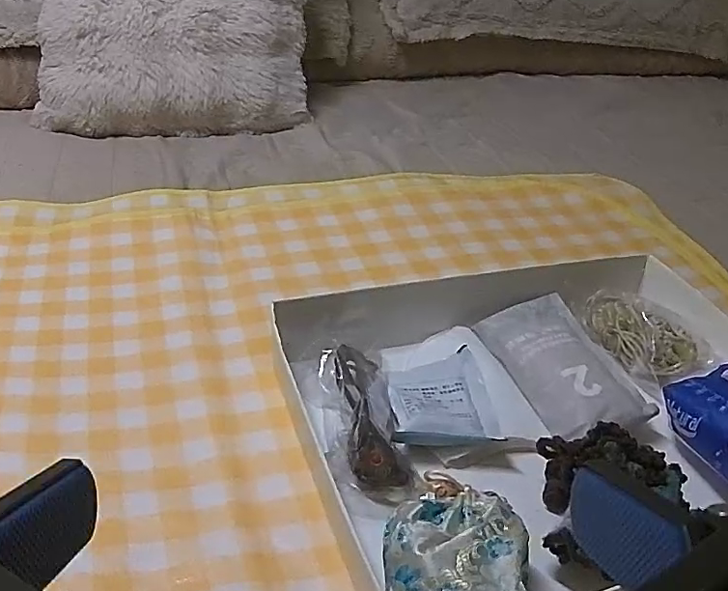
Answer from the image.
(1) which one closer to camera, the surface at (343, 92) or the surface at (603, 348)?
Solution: surface at (603, 348)
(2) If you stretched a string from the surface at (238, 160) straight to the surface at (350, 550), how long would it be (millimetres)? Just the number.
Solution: 553
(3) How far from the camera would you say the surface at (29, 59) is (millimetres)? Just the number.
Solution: 882
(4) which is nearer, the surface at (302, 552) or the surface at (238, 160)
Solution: surface at (302, 552)
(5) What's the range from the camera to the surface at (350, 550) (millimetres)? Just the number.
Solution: 335
